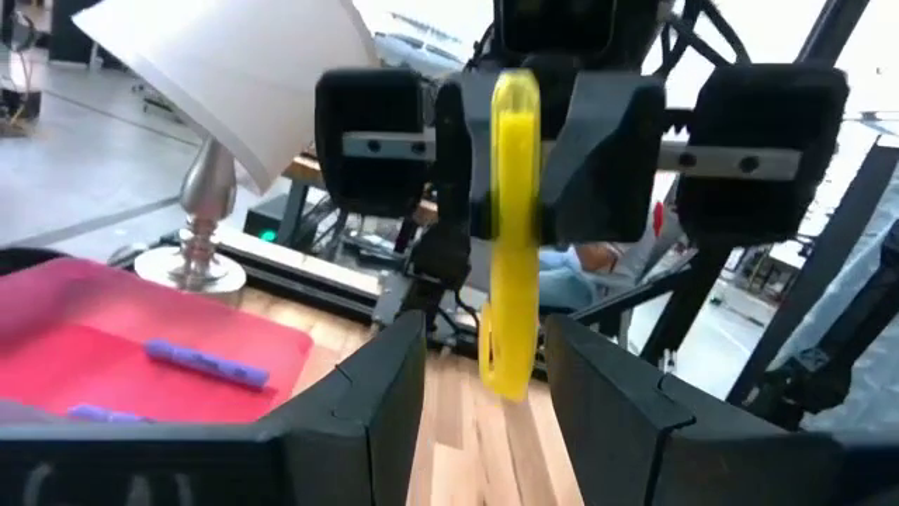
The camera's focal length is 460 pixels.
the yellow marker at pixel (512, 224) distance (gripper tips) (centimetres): 2.7
